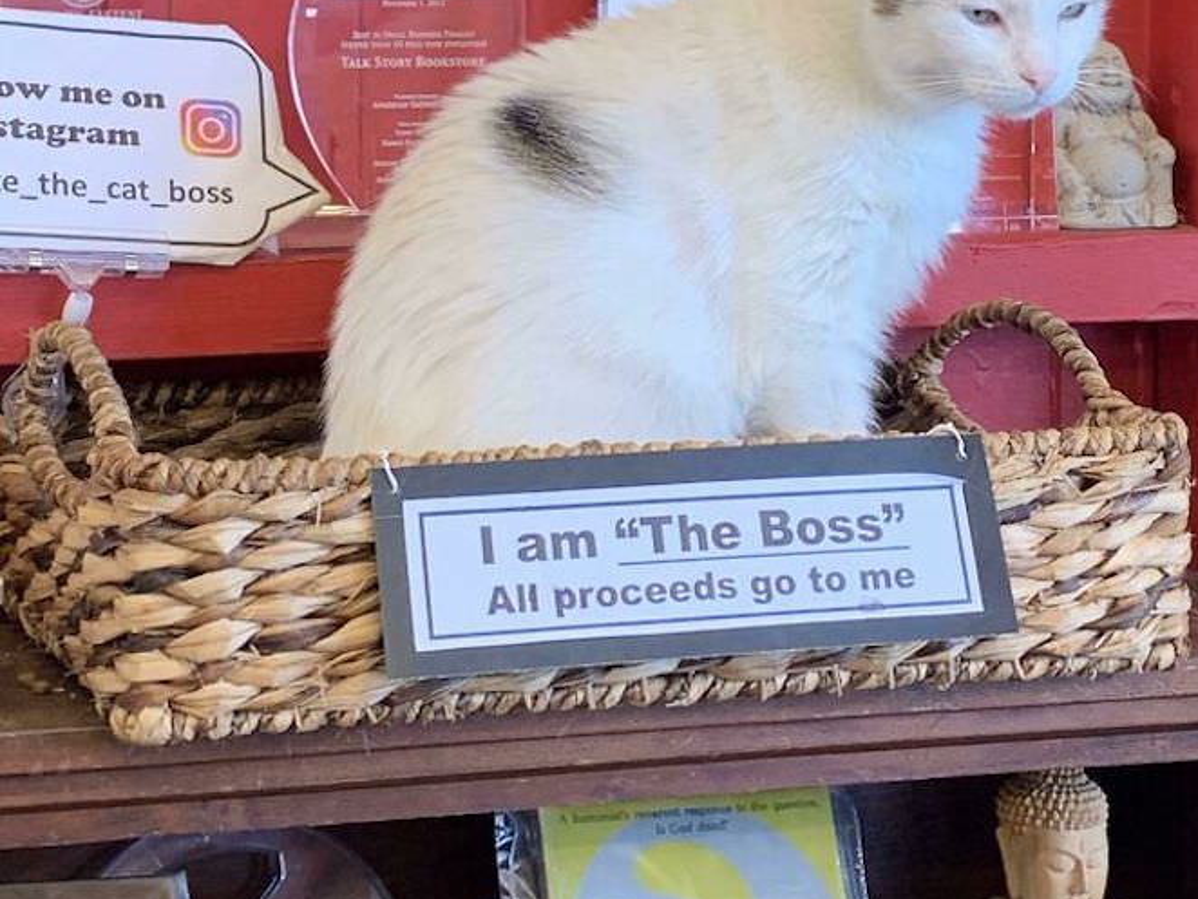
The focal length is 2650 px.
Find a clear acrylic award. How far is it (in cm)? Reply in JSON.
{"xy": [402, 0], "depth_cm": 134.0}
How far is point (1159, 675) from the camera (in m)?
1.097
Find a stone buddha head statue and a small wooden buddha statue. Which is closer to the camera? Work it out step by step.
Stone buddha head statue: at (1050, 878), depth ≈ 113.9 cm
Small wooden buddha statue: at (1112, 152), depth ≈ 136.5 cm
Compare the depths: 113.9 < 136.5
Closer: stone buddha head statue
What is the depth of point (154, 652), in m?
1.008
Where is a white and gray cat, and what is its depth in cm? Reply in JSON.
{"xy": [717, 187], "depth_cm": 121.7}
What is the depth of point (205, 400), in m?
1.293
